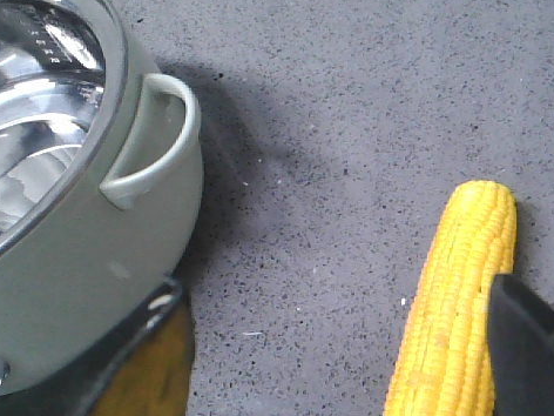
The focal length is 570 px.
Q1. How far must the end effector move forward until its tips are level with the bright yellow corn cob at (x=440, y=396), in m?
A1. approximately 0.119 m

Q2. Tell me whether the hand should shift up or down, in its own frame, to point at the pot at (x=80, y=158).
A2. down

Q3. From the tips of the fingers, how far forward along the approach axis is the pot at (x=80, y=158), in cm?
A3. approximately 15.8 cm

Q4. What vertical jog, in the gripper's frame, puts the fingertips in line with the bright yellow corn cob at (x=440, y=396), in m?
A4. down by 0.131 m

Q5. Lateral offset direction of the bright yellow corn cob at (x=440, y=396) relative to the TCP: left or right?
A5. right

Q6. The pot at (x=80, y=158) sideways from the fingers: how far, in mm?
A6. left by 119 mm

